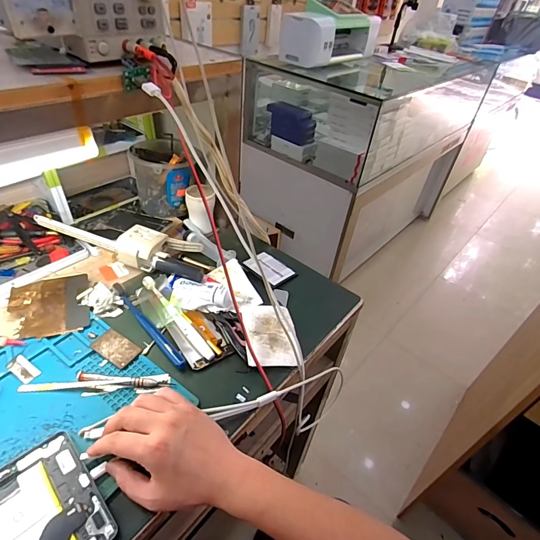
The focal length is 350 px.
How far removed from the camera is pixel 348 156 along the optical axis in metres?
1.50

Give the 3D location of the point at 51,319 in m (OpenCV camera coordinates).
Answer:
(-0.308, 0.069, 0.493)

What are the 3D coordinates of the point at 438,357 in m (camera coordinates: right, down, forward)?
(0.730, 0.380, 1.517)

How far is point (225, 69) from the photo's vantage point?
20.20 inches

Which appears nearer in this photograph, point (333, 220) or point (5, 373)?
point (5, 373)

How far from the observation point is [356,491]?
112.3 cm

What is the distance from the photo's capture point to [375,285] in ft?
6.26

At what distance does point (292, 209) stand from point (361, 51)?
2.152ft

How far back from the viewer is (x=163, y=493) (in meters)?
0.32

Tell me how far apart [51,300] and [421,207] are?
223.9 cm

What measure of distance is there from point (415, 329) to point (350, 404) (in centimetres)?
48.3

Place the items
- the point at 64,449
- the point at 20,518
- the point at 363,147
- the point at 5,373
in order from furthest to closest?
the point at 363,147 → the point at 5,373 → the point at 64,449 → the point at 20,518

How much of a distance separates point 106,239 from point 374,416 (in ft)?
4.03

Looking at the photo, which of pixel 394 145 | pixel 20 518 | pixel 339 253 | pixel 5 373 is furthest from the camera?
pixel 339 253

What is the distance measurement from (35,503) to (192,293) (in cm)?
29.2

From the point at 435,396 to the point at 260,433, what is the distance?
1050mm

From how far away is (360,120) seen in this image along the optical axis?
111.0 centimetres

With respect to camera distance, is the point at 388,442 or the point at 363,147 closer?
the point at 363,147

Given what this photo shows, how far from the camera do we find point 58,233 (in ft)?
2.06

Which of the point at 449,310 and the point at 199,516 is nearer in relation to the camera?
the point at 199,516

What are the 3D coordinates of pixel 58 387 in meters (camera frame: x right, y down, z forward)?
(-0.255, 0.142, 0.423)

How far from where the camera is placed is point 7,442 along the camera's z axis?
0.37 metres

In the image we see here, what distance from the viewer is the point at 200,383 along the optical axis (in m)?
0.45
